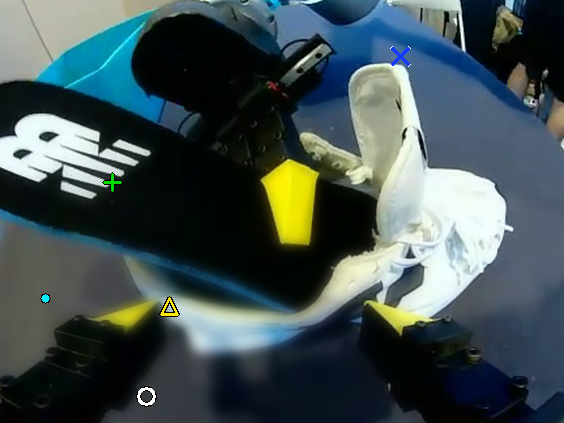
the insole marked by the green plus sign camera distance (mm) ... 78
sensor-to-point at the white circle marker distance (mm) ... 171
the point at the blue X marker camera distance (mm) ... 429
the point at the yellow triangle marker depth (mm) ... 143
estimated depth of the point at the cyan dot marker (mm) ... 228
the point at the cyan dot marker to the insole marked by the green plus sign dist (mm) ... 296
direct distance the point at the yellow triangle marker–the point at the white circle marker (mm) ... 114
